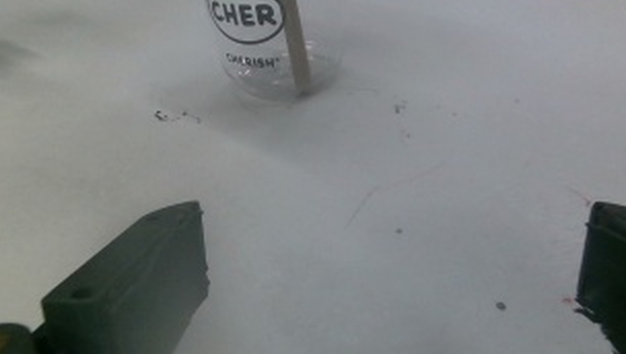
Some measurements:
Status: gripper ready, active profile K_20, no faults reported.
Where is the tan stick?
The tan stick is in the clear plastic cup.
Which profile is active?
Profile K_20
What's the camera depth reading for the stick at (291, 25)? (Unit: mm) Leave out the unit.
224
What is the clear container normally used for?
It looks like a cup, which is normally used for holding drinks.
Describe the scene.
A clear plastic cup with black lettering stands on a white surface, with a tan stick inside it. The surface has a few dark specks and faint reddish marks. Two dark gripper fingers reach in from the lower left and right edges.
